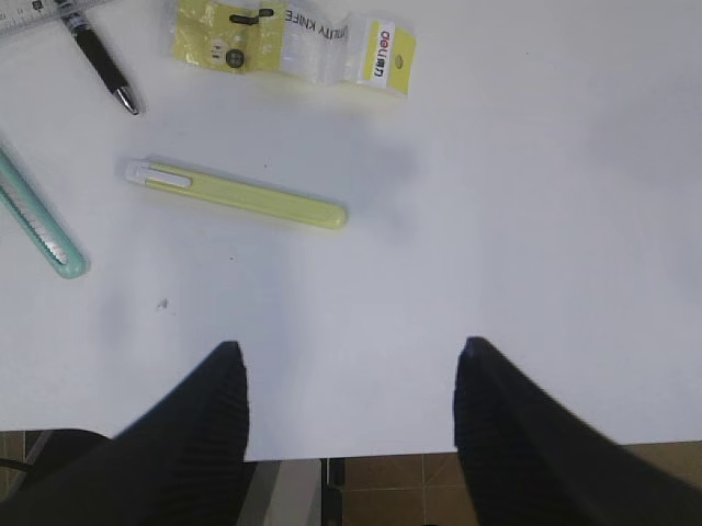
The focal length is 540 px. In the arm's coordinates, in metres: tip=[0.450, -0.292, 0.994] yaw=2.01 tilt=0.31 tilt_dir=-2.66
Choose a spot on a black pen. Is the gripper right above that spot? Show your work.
Black pen: at (74, 19)
Spot straight below the gripper: (346, 244)
Offset right in the picture ≈ -0.156 m
Offset up in the picture ≈ 0.131 m
Picture right, in the arm's axes = (cos(yaw), sin(yaw)) = (cos(2.01), sin(2.01)) = (-0.425, 0.905)
Picture up, in the arm's axes = (-sin(yaw), cos(yaw)) = (-0.905, -0.425)
Move = offset right × picture right + offset up × picture up = -0.156 × (-0.425, 0.905) + 0.131 × (-0.905, -0.425) = (-0.052, -0.197) m
New position = tip + move = (0.450, -0.292) + (-0.052, -0.197) = (0.398, -0.489) m
Distance to move = √((-0.052)² + (-0.197)²) = 0.204 m
Lined up (within 0.02 m)? 0.204 ≥ 0.02, so no
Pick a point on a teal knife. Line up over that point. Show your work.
Teal knife: at (49, 238)
Spot straight below the gripper: (346, 244)
Offset right in the picture ≈ -0.172 m
Offset up in the picture ≈ 0.005 m
Picture right, in the arm's axes = (cos(yaw), sin(yaw)) = (cos(2.01), sin(2.01)) = (-0.425, 0.905)
Picture up, in the arm's axes = (-sin(yaw), cos(yaw)) = (-0.905, -0.425)
Move = offset right × picture right + offset up × picture up = -0.172 × (-0.425, 0.905) + 0.005 × (-0.905, -0.425) = (0.069, -0.158) m
New position = tip + move = (0.450, -0.292) + (0.069, -0.158) = (0.519, -0.450) m
Distance to move = √(0.069² + (-0.158)²) = 0.172 m
Lined up before moving (within 0.02 m)? 0.172 ≥ 0.02, so no
